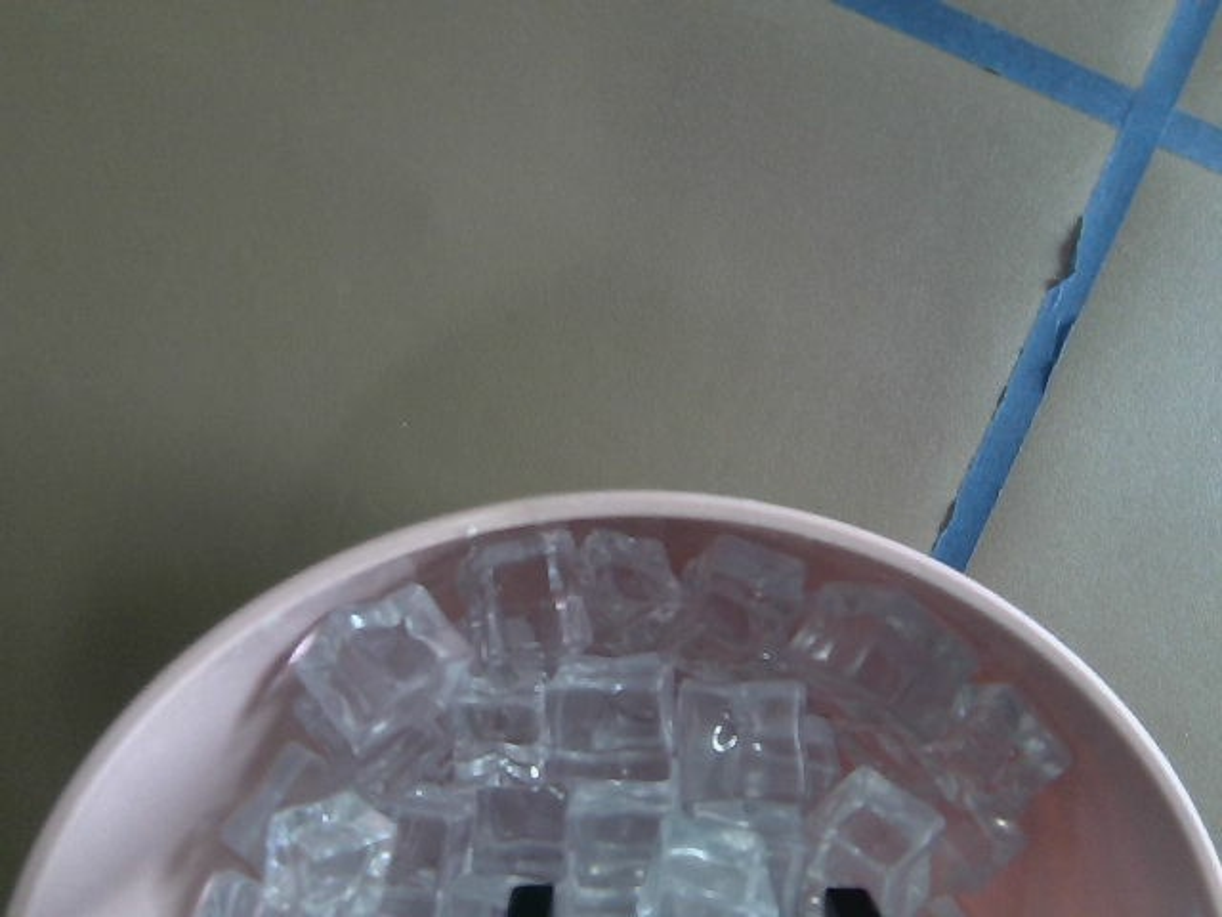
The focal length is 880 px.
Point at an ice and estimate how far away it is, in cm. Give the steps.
Location: (329, 845)
Opposite edges: (268, 853), (392, 853)
Span in pixels = 392 - 268 = 124 px
Real span ≈ 2.4 cm
Distance = focal length × real span / span in pixels = 880 × 2.4 / 124 = 17.0 cm
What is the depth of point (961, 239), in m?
0.221
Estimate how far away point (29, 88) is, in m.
0.214
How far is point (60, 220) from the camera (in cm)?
21.8
